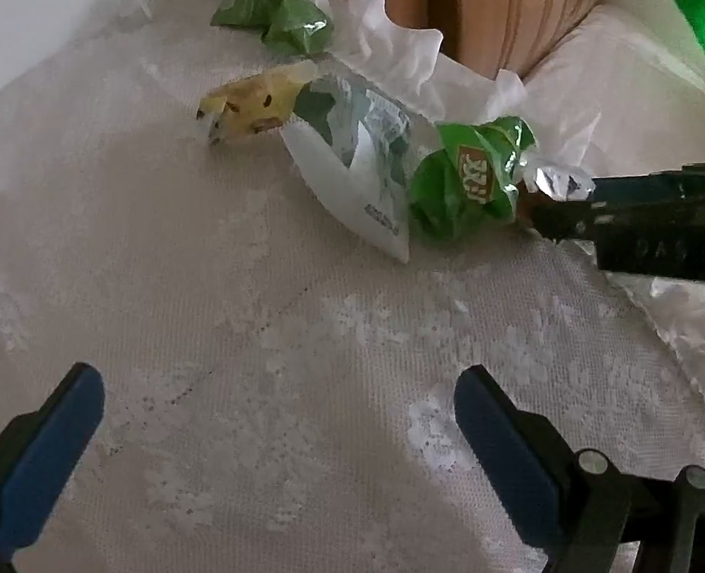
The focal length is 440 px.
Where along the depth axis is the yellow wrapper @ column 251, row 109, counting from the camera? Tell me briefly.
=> Close to 0.212m.
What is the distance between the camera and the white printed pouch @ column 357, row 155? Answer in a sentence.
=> I'd estimate 0.183m.
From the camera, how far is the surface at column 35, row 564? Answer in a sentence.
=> It's 0.125m away.
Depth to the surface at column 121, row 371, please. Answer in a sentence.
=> Its depth is about 0.172m.
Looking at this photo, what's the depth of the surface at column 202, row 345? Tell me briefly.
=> 0.183m.
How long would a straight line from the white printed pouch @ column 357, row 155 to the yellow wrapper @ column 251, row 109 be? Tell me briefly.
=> Approximately 0.072m.
